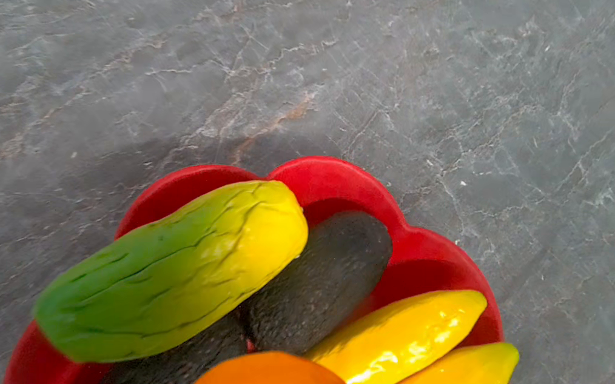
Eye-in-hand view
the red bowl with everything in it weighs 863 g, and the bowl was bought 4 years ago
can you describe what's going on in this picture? a red bowl with a scalloped edge sits on a grey, marble-look surface. it holds fruit-like items, including a big green and yellow one, dark bumpy ones, slim yellow ones and part of something orange. bright light is shining on the right side.
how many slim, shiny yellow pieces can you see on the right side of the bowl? two
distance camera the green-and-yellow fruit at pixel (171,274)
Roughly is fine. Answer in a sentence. I'd estimate 160 millimeters.
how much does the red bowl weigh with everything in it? 863 g
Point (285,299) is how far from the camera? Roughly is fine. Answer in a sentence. It's roughly 210 millimeters from the lens.
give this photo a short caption colourful fruit in a red scalloped bowl
